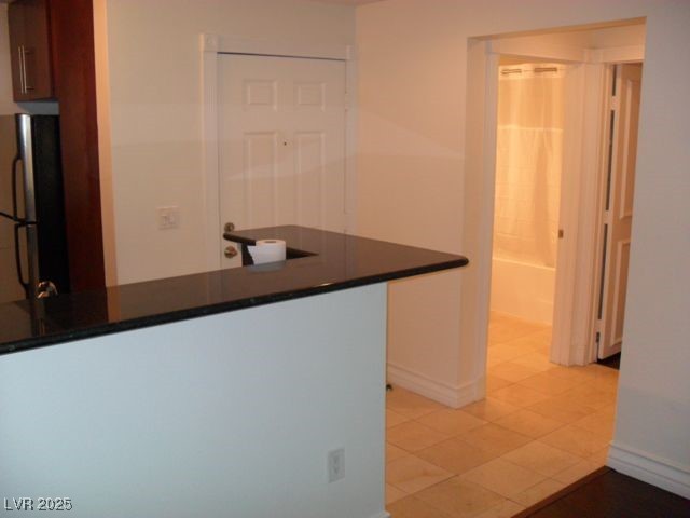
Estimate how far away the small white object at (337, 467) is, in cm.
252.9
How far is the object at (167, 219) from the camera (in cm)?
372.1
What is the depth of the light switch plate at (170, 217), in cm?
372.1
